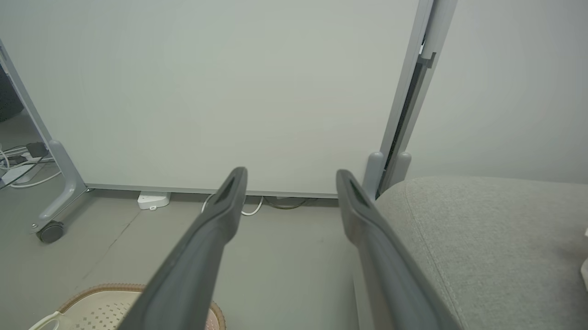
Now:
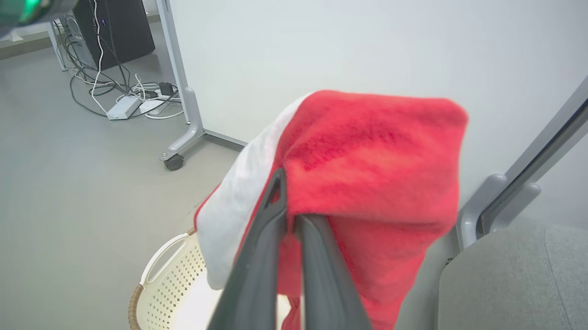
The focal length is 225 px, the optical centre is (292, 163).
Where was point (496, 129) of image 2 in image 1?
[358, 114]
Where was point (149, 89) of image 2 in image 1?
[15, 154]
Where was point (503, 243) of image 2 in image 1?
[379, 207]
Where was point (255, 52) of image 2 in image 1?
[117, 87]
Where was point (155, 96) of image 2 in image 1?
[23, 161]
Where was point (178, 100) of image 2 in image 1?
[53, 158]
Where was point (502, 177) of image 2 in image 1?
[379, 153]
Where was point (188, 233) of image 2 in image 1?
[59, 310]
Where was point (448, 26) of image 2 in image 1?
[289, 34]
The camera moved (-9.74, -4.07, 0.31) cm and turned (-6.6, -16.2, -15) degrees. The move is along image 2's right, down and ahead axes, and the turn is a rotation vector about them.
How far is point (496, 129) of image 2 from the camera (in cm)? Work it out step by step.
Same point in image 1: (358, 114)
Lens distortion: too large to triangulate
Depth by eye ≈ 47.3 cm
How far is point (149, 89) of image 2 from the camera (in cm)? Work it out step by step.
Same point in image 1: (15, 154)
Lens distortion: too large to triangulate
Depth by eye ≈ 119.0 cm
